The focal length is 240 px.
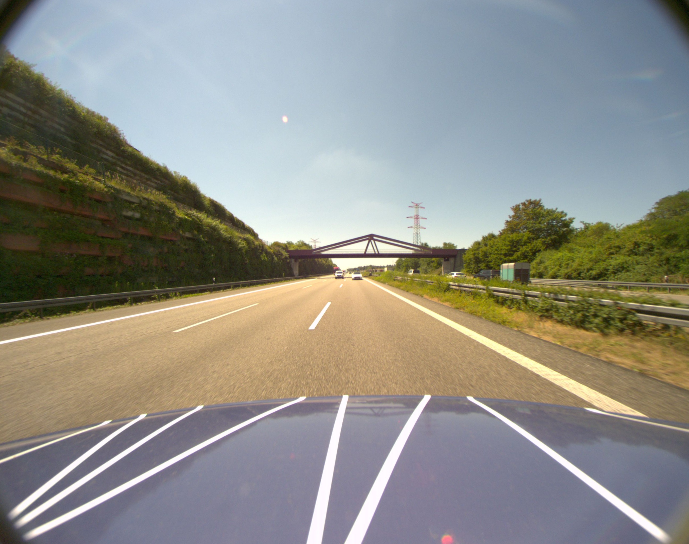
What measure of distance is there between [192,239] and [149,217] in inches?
254

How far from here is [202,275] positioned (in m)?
24.3

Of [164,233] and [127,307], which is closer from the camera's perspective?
[127,307]

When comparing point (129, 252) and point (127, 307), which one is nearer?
point (127, 307)

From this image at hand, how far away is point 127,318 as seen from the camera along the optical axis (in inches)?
389

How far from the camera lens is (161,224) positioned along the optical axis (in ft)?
66.7

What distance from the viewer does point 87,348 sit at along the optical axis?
5819 mm

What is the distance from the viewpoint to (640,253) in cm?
2458

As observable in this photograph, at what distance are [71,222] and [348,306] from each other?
16853mm

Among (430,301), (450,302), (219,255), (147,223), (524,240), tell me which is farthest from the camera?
(524,240)

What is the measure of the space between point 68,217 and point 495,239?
60.9 meters

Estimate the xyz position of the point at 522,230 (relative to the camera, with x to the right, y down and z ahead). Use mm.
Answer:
(33174, -8207, 45525)

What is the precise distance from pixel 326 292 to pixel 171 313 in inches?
427

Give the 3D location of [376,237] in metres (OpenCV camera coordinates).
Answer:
(8.22, -10.04, 64.90)

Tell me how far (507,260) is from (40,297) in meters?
54.6

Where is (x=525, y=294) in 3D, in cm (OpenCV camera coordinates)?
(560, 61, 755)

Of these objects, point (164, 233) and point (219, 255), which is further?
point (219, 255)

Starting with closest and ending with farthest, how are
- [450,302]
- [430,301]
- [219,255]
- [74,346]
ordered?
1. [74,346]
2. [450,302]
3. [430,301]
4. [219,255]

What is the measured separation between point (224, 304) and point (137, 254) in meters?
9.82

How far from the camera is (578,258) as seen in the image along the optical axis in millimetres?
29849

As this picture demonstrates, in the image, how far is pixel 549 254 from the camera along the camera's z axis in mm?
37321

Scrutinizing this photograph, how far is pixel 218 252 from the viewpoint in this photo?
2843 centimetres

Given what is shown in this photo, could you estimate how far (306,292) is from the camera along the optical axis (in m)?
19.7
